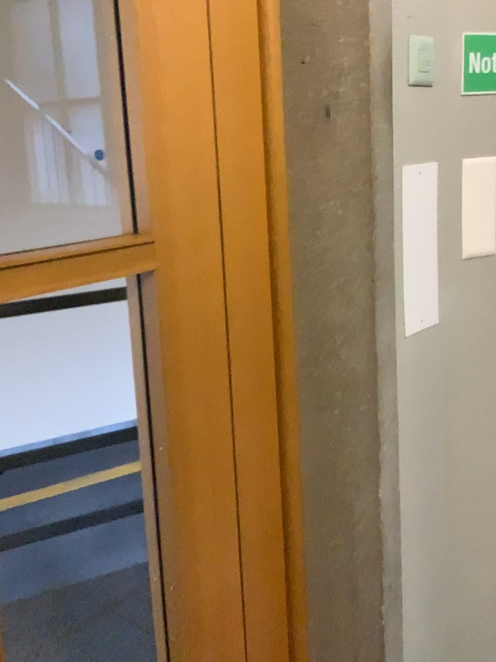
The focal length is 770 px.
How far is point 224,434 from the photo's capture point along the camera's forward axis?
4.56 feet

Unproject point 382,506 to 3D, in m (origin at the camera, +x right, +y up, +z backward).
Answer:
(0.25, -0.32, -1.45)

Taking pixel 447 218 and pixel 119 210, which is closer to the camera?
pixel 119 210

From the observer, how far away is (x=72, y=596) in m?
2.45

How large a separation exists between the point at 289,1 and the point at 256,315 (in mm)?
552

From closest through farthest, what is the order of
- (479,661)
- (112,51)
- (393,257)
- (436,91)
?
(112,51), (393,257), (436,91), (479,661)

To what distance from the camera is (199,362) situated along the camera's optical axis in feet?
4.35

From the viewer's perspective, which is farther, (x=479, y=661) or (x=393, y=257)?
(x=479, y=661)

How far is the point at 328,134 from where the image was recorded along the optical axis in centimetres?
131

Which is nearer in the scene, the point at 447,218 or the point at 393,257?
the point at 393,257

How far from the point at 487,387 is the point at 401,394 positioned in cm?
27

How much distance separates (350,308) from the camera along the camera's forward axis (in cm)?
137

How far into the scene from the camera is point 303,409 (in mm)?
1471

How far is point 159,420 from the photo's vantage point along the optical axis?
49.8 inches

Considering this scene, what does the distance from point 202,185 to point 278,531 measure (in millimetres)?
697

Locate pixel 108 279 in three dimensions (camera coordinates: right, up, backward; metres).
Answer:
(-0.20, 0.08, -1.14)

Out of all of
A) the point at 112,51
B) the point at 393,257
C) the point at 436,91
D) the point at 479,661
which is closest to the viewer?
the point at 112,51

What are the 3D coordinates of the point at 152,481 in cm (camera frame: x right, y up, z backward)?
(-16, -25, -129)

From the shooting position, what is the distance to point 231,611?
4.81 ft

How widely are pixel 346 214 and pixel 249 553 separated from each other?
0.67 meters

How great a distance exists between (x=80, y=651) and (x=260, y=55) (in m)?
1.69

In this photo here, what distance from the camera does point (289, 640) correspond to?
1581mm

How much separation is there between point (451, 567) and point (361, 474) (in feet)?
1.60
